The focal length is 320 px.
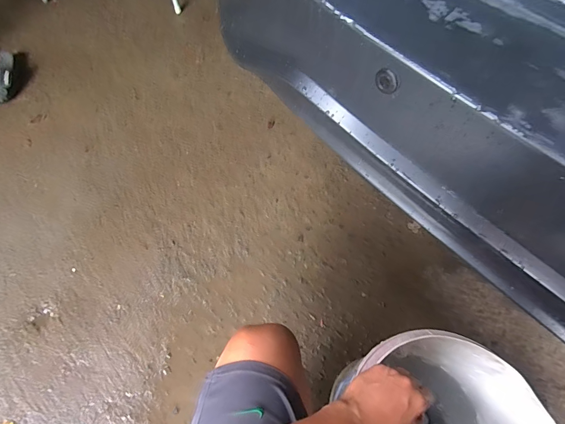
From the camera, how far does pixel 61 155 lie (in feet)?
3.25

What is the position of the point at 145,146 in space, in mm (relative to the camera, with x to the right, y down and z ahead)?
(-467, -222, 1041)

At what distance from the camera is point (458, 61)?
28.2 centimetres

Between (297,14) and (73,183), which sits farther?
(73,183)

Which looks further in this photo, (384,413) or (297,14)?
(384,413)

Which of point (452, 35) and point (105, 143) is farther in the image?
point (105, 143)

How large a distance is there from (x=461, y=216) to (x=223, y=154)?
2.730 ft

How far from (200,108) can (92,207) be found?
50.9cm

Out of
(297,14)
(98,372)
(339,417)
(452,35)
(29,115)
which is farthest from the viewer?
(29,115)

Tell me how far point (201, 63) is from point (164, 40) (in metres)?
0.24

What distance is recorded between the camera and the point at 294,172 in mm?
1041

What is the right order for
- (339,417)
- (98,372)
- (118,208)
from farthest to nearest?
(118,208) > (98,372) > (339,417)

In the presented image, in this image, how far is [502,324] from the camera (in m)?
0.86

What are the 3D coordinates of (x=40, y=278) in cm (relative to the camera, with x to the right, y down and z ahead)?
(-67.4, 18.5, 82.4)

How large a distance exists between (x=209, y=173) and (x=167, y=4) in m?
0.91

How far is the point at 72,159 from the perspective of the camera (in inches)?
38.99

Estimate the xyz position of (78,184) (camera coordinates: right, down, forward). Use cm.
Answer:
(-65.1, -8.7, 95.4)

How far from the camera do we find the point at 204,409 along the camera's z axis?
465mm

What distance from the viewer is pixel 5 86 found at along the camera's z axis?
3.458 ft

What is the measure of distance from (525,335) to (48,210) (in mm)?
1358

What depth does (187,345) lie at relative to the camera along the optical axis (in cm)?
79.5

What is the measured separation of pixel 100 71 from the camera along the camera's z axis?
3.832 ft

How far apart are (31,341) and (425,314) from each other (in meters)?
1.02
